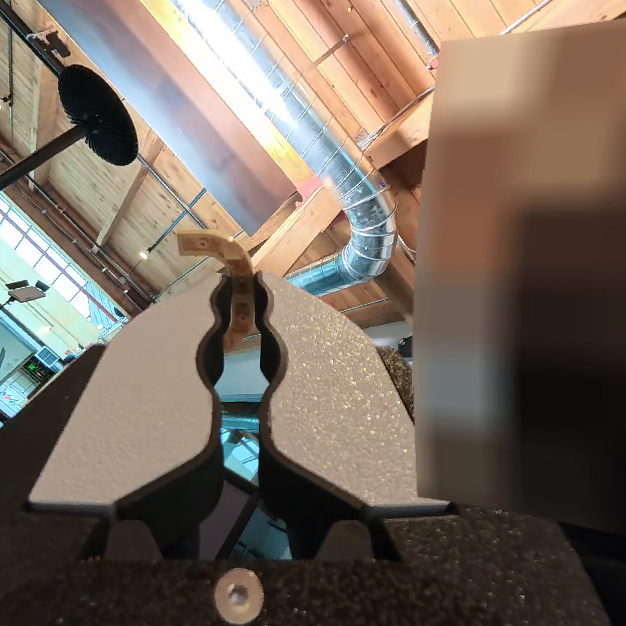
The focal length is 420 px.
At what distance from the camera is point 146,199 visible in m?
4.692

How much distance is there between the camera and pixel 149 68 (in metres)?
2.189

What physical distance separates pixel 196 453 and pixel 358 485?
0.087 ft

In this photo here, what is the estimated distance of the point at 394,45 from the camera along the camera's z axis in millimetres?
2403

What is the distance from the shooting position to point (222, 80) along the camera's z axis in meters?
2.364

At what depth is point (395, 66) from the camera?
247.8cm

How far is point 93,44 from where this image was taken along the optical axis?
6.591 feet

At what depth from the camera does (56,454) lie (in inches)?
2.49

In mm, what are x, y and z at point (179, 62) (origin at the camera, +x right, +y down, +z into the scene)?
(-800, -1470, 2327)

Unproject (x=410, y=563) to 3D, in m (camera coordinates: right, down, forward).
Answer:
(0.012, 0.033, 0.059)

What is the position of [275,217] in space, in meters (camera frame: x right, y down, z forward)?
(-0.347, -0.784, 3.363)

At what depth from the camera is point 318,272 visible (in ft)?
9.349

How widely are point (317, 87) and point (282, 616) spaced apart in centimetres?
299.5

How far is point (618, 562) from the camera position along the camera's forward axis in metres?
0.272

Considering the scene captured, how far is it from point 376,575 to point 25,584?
44mm
